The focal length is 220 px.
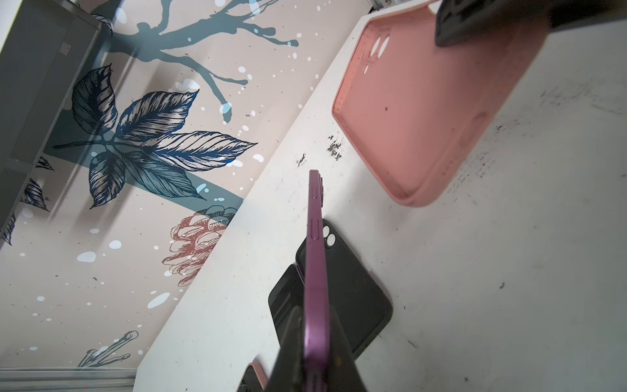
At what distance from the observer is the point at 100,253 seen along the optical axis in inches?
20.72

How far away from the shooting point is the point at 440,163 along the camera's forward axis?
8.4 cm

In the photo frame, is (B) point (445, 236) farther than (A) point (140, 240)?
No

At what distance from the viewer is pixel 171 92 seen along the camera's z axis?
1.510ft

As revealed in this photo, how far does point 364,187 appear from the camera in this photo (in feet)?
0.972

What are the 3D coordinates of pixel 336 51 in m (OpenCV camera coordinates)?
(0.061, -0.323, 0.547)

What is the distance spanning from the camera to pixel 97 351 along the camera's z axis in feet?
2.014

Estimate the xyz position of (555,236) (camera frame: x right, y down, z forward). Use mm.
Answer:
(167, 29, 151)

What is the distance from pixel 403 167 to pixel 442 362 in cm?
15.6

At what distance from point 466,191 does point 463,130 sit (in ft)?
0.510

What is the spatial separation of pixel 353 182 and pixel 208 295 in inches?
16.95

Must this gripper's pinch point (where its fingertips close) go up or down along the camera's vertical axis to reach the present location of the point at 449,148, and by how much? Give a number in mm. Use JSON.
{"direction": "up", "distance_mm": 66}

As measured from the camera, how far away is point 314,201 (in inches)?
5.32

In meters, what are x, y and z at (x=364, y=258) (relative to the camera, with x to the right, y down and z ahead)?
(0.060, 0.072, 0.250)

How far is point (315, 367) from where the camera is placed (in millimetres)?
67

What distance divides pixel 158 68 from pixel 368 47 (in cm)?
45.9

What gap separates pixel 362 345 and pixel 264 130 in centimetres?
47.9

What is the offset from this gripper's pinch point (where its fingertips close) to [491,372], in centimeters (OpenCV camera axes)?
(12.0, 6.2, 5.3)

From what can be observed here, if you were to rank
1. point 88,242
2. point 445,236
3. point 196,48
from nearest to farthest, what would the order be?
point 445,236 < point 196,48 < point 88,242

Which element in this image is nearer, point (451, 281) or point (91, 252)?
point (451, 281)

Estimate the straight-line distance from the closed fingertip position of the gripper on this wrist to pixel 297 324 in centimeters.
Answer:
1.6

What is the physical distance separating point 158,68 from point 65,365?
77.1cm

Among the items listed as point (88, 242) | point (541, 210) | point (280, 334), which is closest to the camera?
point (541, 210)

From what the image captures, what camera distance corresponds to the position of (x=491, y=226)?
0.588ft

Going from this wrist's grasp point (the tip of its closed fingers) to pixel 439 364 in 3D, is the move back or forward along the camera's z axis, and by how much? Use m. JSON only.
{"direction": "forward", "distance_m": 0.073}

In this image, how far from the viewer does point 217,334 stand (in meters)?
0.414

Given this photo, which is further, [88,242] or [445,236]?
[88,242]
